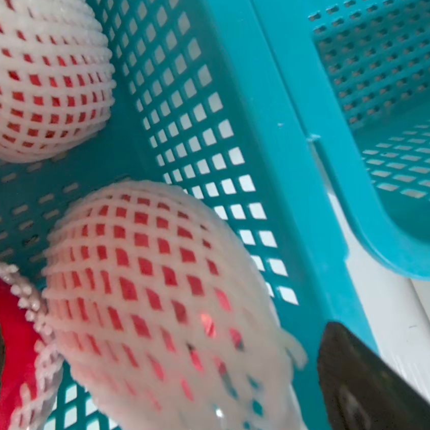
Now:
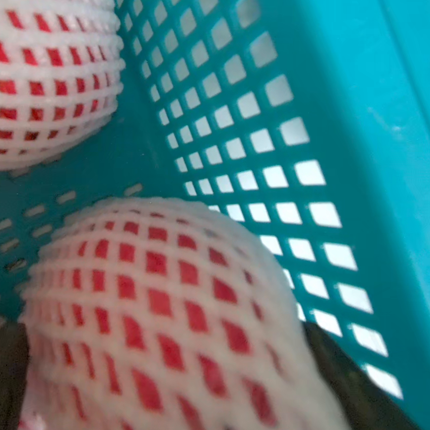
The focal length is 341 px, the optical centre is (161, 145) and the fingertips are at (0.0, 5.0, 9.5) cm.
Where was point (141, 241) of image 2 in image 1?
[132, 205]
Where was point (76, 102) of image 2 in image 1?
[81, 111]
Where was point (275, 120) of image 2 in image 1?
[215, 122]
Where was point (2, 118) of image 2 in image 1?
[33, 120]
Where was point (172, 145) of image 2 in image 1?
[153, 145]
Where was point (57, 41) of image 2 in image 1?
[69, 71]
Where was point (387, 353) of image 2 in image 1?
[286, 273]
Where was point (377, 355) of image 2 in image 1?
[282, 276]
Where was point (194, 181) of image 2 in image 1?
[169, 172]
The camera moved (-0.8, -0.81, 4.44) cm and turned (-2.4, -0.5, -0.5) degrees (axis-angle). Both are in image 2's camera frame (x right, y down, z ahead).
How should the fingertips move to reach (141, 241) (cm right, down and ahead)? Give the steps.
Same point in image 1: (132, 205)
Lens distortion: small
Without the rotation = (132, 205) rotated by (2.4, 0.5, 0.5) degrees = (135, 190)
Parallax in y = 190 − 241 = -51 px
Pixels from centre = 190 − 145 = 45 px
Depth = (focal length × move down − pixels from centre × move ahead) / parallax = (341 × (-0.81) − 45 × 4.44) / (-51) = (-276.21 − 199.8) / (-51) = -476.01 / (-51) = 9.3 cm
Right of the camera ≈ -0.5 cm
Down from the camera ≈ 2.4 cm
From the fingertips = (right, down, depth) − fingertips = (-0.5, 2.4, 9.3) − (0.0, 5.0, 9.5) = (-0.5, -2.6, -0.2) cm
Between the fingers? no
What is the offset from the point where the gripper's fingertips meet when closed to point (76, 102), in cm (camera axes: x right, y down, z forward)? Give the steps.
Same point in image 1: (81, 111)
Lens distortion: small
Without the rotation = (81, 111) rotated by (2.4, 0.5, 0.5) degrees = (84, 96)
Parallax in x = 84 − 76 = 8 px, too small to triangulate
Depth by eye ≈ 10.6 cm
Right of the camera = (x − centre x) × depth / focal length = (76 − 161) × 10.6 / 341 = -2.6 cm
Down from the camera = (y − centre y) × depth / focal length = (102 − 145) × 10.6 / 341 = -1.3 cm
From the fingertips = (right, down, depth) − fingertips = (-2.6, -1.3, 10.6) − (0.0, 5.0, 9.5) = (-2.6, -6.3, 1.1) cm
Between the fingers? no
